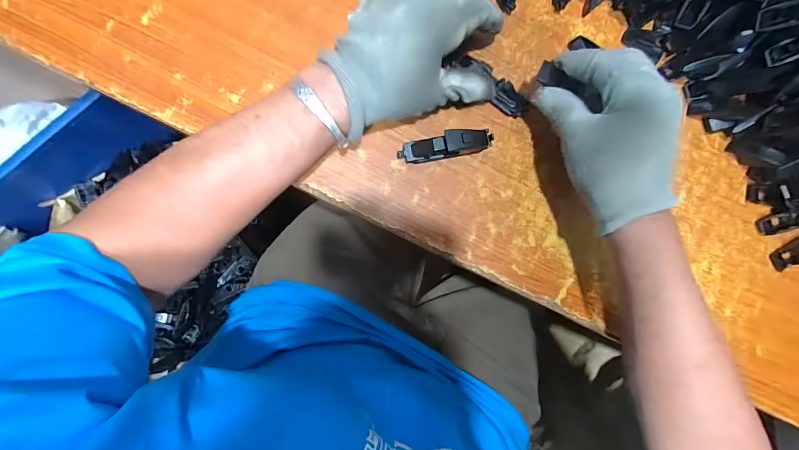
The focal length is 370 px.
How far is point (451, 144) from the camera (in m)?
0.30
